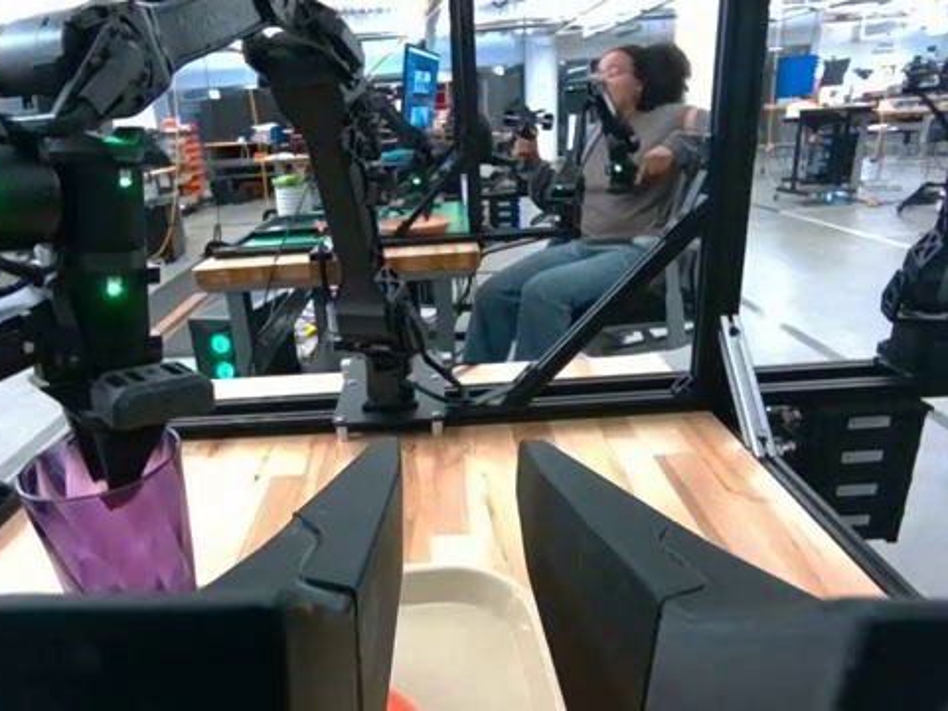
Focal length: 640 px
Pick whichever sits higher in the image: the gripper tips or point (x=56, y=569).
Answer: the gripper tips
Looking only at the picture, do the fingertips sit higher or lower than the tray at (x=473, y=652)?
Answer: higher
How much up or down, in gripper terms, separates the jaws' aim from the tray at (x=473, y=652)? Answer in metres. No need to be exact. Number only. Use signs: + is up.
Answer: -0.27
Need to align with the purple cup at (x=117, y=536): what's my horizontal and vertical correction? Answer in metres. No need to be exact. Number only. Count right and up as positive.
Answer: [-0.17, -0.15]
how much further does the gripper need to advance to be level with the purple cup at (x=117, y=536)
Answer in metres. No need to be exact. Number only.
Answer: 0.20
